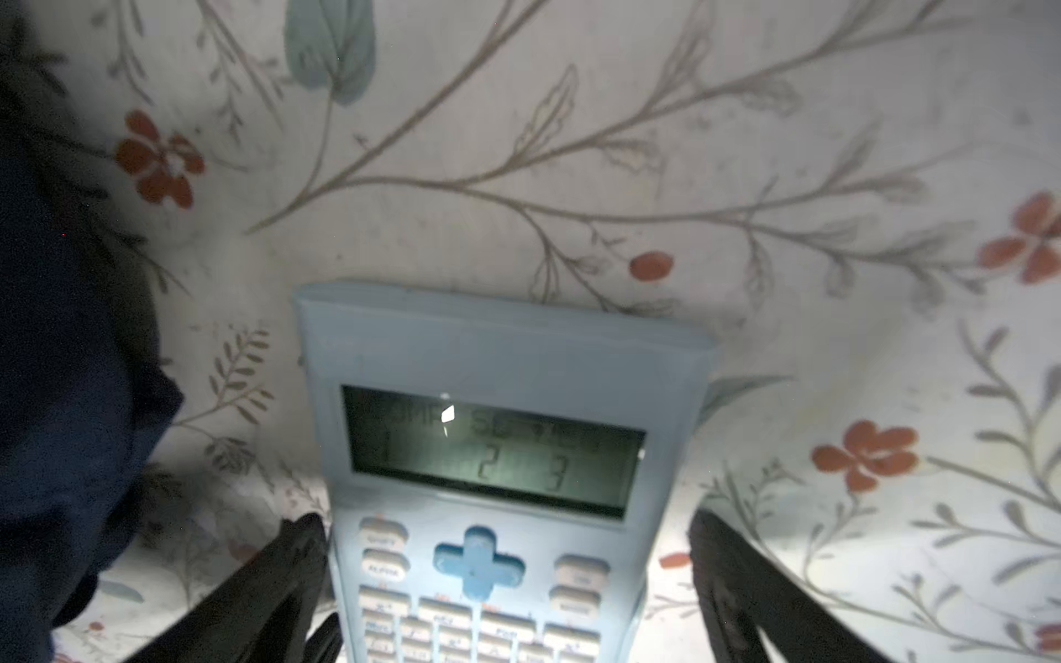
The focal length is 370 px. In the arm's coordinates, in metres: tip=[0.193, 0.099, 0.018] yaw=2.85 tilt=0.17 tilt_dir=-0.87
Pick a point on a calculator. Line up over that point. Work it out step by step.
Calculator: pixel (506, 420)
Spot straight below the gripper: (507, 535)
Offset right in the image ≈ 0.001 m
Offset up in the image ≈ 0.038 m
Image right, in the arm's axes = (cos(yaw), sin(yaw)) = (cos(2.85), sin(2.85)) = (-0.958, 0.287)
Image up, in the arm's axes = (-sin(yaw), cos(yaw)) = (-0.287, -0.958)
Move = offset right * image right + offset up * image up = 0.001 * (-0.958, 0.287) + 0.038 * (-0.287, -0.958) = (-0.012, -0.036) m
Target = tip + move = (0.193, 0.099) + (-0.012, -0.036) = (0.181, 0.063) m
Distance to move = sqrt((-0.012)^2 + (-0.036)^2) = 0.038 m
Lined up already (within 0.02 m)? 0.038 >= 0.02, so no
